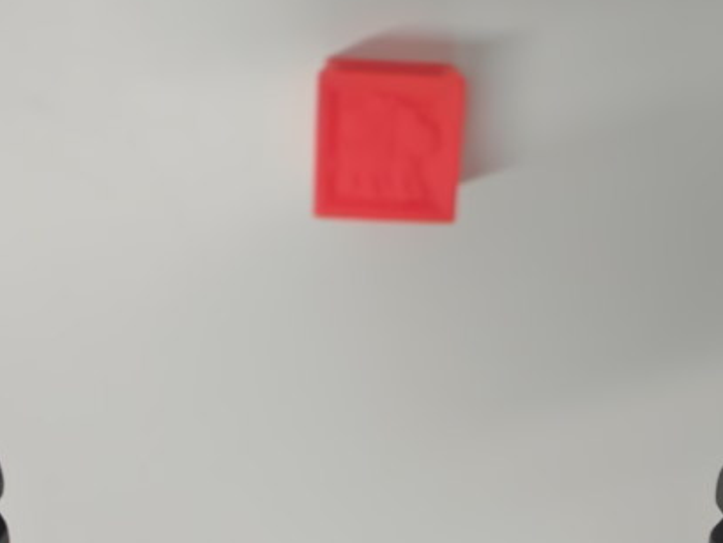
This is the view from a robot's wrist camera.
Query: In this picture, how far from the camera is pixel (280, 246)? Reply in plain English.
Result: Seen from the camera, pixel (280, 246) lies at a depth of 397 mm.
Query: ok so pixel (532, 266) and pixel (347, 126), which one is further away from the camera in this shot
Reply in plain English.
Result: Between pixel (347, 126) and pixel (532, 266), the one that lies farther from the camera is pixel (532, 266).
Query: What's the camera depth reading for pixel (66, 140)? Reply in plain English.
Result: Pixel (66, 140) sits 385 mm from the camera.
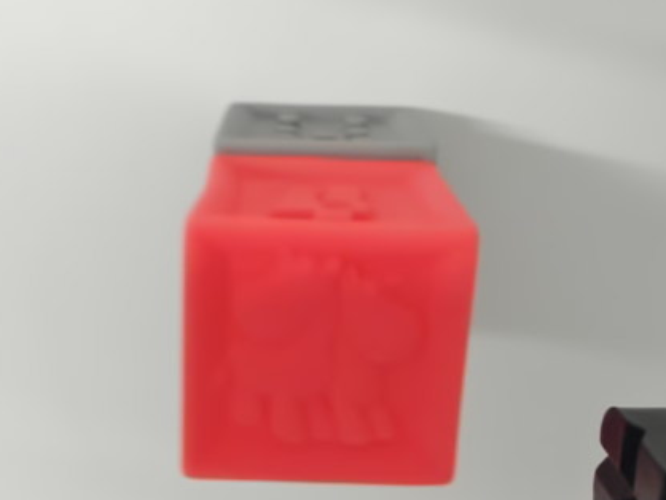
Query: In this picture, how far from the camera is pixel (375, 32)? Reply in plain English.
Result: Seen from the camera, pixel (375, 32) lies at a depth of 238 mm.
Query: ok so pixel (246, 417) and pixel (437, 110), which one is further away from the camera in this shot
Reply in plain English.
Result: Between pixel (437, 110) and pixel (246, 417), the one that lies farther from the camera is pixel (437, 110).
Query: What's the camera depth reading for pixel (545, 171)? Reply in plain English.
Result: Pixel (545, 171) sits 254 mm from the camera.
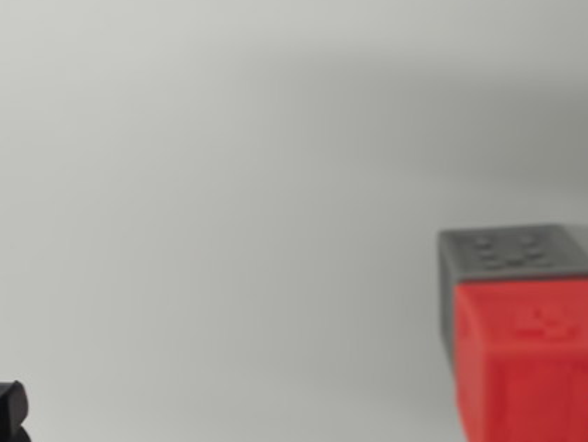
Query: In this picture, how far from the camera is pixel (553, 95)? Reply in plain English.
Result: Seen from the camera, pixel (553, 95) lies at a depth of 304 mm.
Query: What's the camera depth reading for pixel (45, 286)? Reply in plain English.
Result: Pixel (45, 286) sits 346 mm from the camera.
